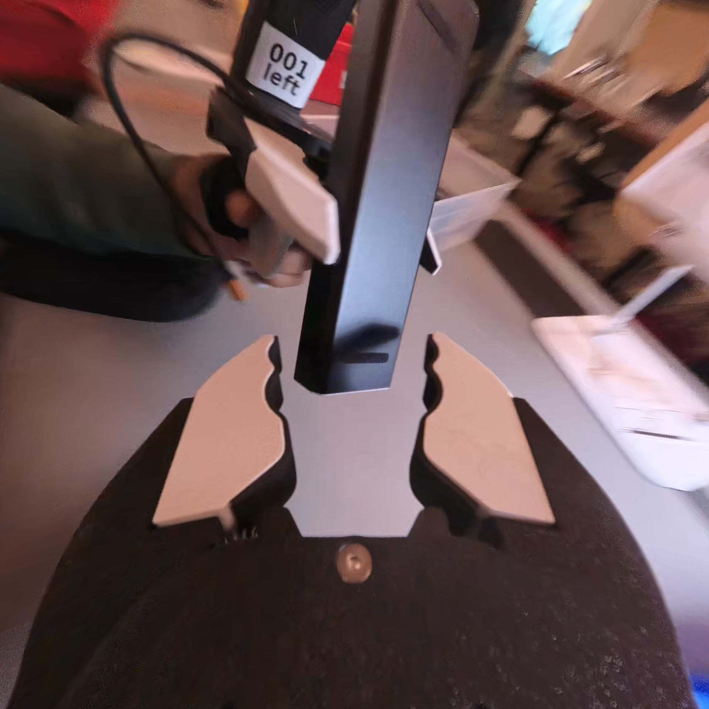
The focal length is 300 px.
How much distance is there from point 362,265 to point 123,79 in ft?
2.190

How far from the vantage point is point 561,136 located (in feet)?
8.123

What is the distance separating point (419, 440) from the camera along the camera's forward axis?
76 mm

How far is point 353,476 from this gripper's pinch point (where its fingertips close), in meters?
0.135

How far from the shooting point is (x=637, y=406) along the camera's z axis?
0.344m

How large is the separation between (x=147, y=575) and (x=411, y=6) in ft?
0.555

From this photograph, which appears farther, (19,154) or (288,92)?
(19,154)

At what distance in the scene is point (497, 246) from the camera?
0.522 m

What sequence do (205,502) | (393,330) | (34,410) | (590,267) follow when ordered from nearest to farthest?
(205,502) < (393,330) < (34,410) < (590,267)

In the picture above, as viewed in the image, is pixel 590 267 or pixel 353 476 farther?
pixel 590 267

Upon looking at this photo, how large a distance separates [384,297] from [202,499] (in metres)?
0.100

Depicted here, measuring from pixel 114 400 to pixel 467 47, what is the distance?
11.56 inches

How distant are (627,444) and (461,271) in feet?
0.938

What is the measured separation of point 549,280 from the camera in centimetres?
49.3

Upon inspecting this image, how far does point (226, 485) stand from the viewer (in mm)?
66

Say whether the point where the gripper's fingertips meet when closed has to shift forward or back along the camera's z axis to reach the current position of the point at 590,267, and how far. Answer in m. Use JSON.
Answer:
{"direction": "forward", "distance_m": 2.200}

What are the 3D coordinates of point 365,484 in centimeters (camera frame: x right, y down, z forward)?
(0.8, 10.1, 23.0)

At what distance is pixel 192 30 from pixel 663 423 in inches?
47.99

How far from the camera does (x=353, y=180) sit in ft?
0.360

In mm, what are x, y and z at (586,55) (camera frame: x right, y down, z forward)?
(2760, -3565, 3543)

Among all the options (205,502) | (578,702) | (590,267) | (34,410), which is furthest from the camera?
(590,267)

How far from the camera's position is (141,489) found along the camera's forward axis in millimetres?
65

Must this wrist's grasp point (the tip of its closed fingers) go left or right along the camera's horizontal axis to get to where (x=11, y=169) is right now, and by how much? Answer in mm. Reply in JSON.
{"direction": "left", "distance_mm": 247}

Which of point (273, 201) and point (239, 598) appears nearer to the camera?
point (239, 598)

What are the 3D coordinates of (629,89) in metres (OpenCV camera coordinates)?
(1.390, -1.339, 1.506)

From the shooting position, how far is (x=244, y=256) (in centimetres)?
19.7

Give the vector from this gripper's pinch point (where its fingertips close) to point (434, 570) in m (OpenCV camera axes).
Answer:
(0.013, 0.044, -0.096)
